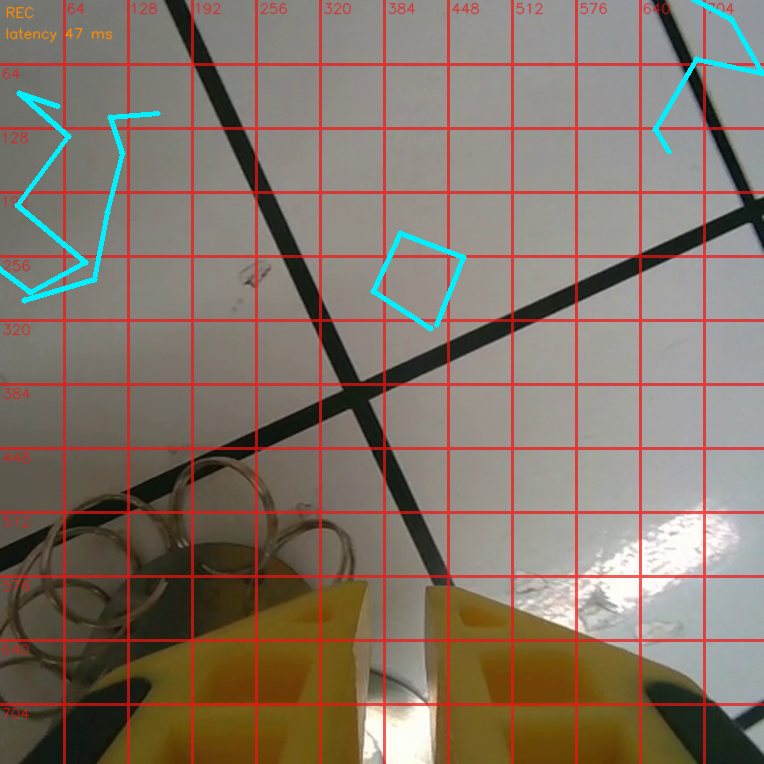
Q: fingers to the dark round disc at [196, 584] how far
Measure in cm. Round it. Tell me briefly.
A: Something like 5 cm.
